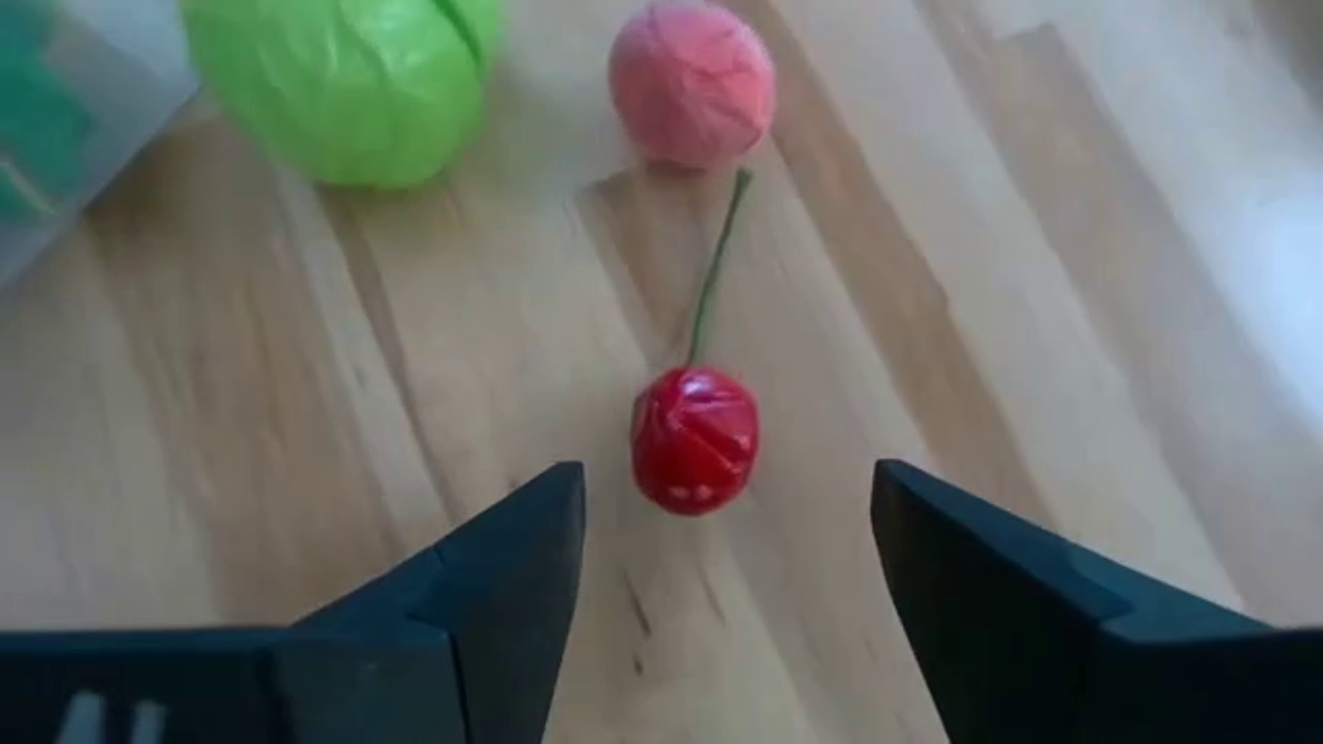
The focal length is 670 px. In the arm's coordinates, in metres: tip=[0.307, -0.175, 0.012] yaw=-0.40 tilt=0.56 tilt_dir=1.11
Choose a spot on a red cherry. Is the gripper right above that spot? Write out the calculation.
Red cherry: pixel (695, 439)
Where the gripper would land: (732, 490)
Error right in the image ~ -0.006 m
Error up in the image ~ 0.008 m
Image right, in the arm's axes = (cos(yaw), sin(yaw)) = (cos(-0.40), sin(-0.40)) = (0.921, -0.389)
Image up, in the arm's axes = (-sin(yaw), cos(yaw)) = (0.389, 0.921)
Move = error right * image right + error up * image up = -0.006 * (0.921, -0.389) + 0.008 * (0.389, 0.921) = (-0.002, 0.010) m
New position = tip + move = (0.307, -0.175) + (-0.002, 0.010) = (0.305, -0.165) m
Distance to move = sqrt((-0.002)**2 + 0.010**2) = 0.010 m
Lined up (within 0.02 m)? 0.010 < 0.02, so yes
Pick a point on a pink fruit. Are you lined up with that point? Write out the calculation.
Pink fruit: pixel (693, 81)
Where the gripper would land: (732, 490)
Error right in the image ~ -0.007 m
Error up in the image ~ 0.071 m
Image right, in the arm's axes = (cos(yaw), sin(yaw)) = (cos(-0.40), sin(-0.40)) = (0.921, -0.389)
Image up, in the arm's axes = (-sin(yaw), cos(yaw)) = (0.389, 0.921)
Move = error right * image right + error up * image up = -0.007 * (0.921, -0.389) + 0.071 * (0.389, 0.921) = (0.021, 0.068) m
New position = tip + move = (0.307, -0.175) + (0.021, 0.068) = (0.328, -0.107) m
Distance to move = sqrt(0.021**2 + 0.068**2) = 0.071 m
Lined up (within 0.02 m)? 0.071 >= 0.02, so no
